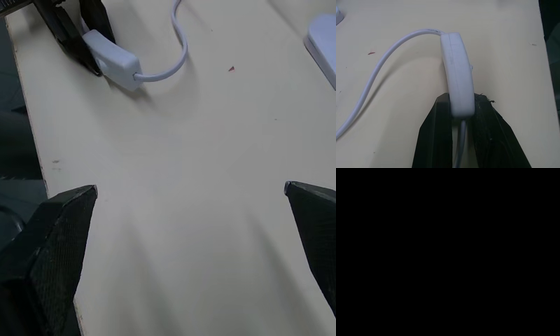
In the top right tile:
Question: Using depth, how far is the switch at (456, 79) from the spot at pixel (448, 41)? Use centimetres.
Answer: 2.8 centimetres

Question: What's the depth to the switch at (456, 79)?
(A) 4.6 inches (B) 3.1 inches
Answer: B

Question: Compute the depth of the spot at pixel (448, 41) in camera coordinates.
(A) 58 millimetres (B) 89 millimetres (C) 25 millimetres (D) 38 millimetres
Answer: B

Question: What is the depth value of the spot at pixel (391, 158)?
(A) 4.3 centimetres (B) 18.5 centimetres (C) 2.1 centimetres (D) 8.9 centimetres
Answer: D

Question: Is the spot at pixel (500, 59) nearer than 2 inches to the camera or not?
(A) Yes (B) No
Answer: B

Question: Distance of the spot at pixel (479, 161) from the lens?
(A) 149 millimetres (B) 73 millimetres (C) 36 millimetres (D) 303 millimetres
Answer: B

